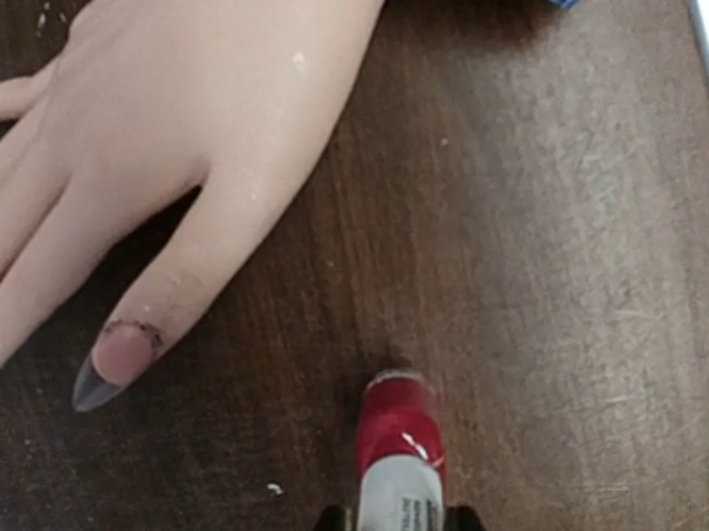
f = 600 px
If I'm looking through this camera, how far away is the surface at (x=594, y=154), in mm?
about 157 millimeters
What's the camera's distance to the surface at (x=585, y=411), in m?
about 0.167 meters
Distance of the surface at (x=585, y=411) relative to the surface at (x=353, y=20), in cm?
about 12.8 centimeters
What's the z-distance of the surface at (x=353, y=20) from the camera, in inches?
about 5.2 inches
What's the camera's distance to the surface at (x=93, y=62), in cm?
about 13.4 centimeters
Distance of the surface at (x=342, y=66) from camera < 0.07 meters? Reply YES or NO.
NO
